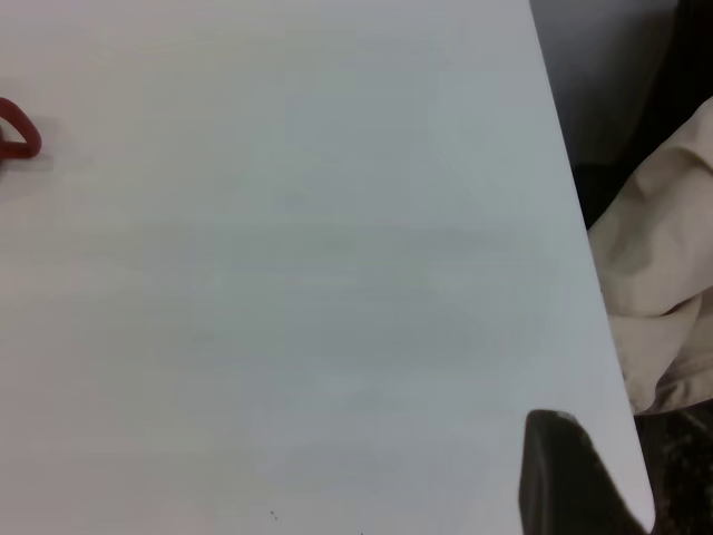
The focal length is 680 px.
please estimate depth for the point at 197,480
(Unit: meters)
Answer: roughly 0.451m
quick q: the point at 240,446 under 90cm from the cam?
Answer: yes
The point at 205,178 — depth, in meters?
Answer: roughly 0.567m
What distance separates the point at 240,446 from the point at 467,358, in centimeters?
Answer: roughly 17.6cm
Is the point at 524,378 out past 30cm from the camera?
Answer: yes
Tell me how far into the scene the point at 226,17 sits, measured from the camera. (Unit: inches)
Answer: roughly 25.9in
